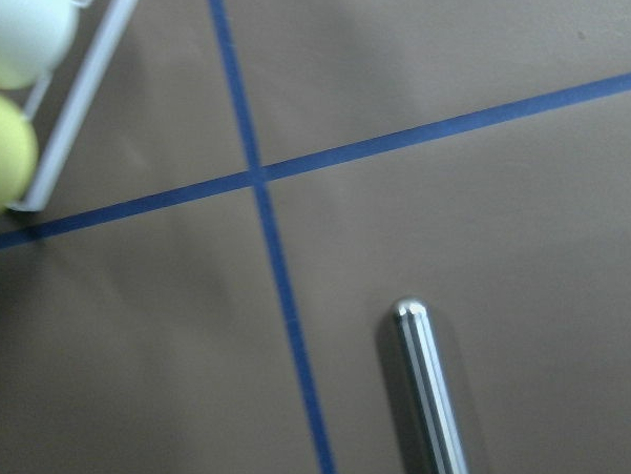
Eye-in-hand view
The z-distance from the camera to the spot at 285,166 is 0.304 m.
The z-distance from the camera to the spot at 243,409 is 0.309 m.
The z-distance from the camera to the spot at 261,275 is 0.307 m.
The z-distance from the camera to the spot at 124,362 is 0.321 m.
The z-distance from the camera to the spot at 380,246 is 0.296 m.
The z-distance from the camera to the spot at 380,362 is 0.296 m.
